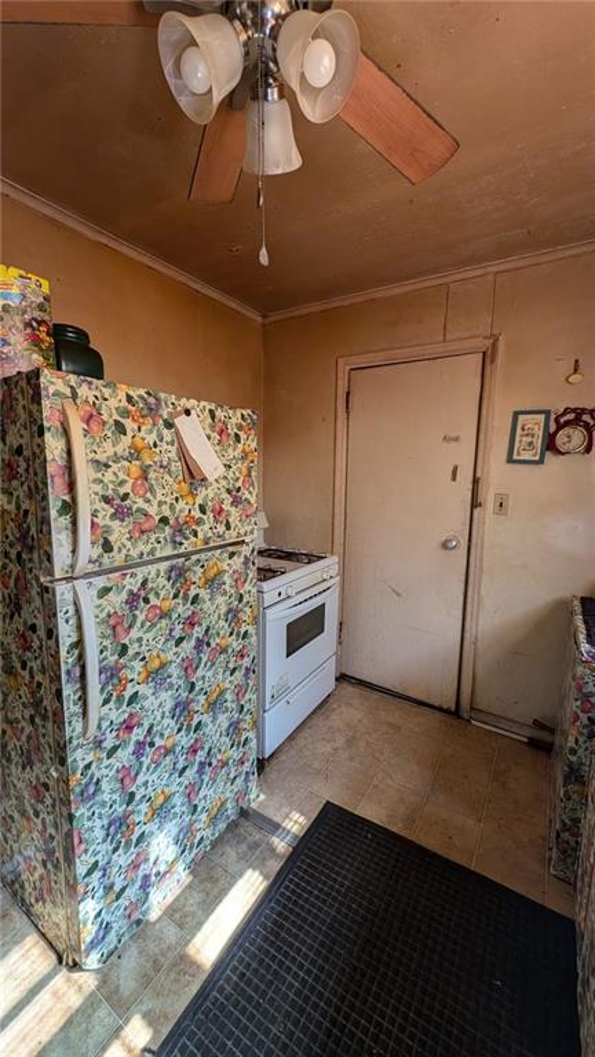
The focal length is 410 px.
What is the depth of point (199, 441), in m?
1.23
